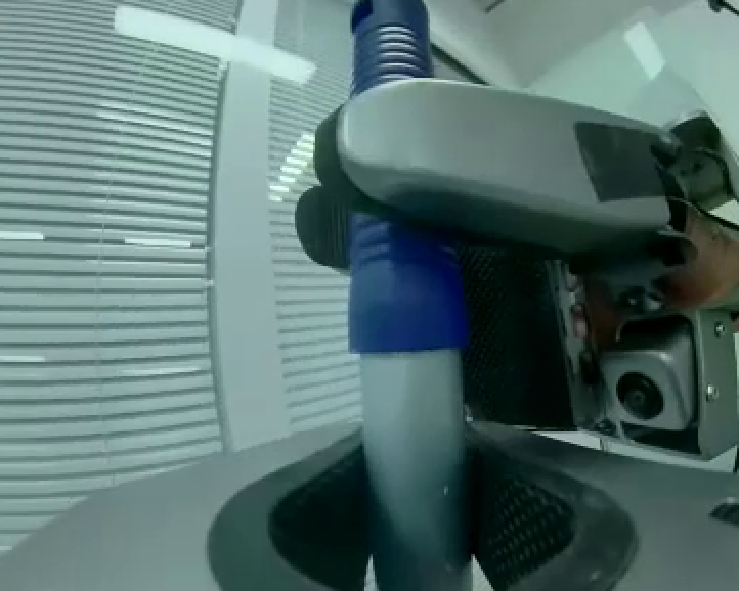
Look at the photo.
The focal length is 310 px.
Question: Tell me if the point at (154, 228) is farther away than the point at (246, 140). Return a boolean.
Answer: False

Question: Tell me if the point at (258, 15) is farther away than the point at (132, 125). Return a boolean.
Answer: True

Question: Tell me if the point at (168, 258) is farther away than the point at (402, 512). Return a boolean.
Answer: True

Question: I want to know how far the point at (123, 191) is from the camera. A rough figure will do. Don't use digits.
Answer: Fifteen inches.

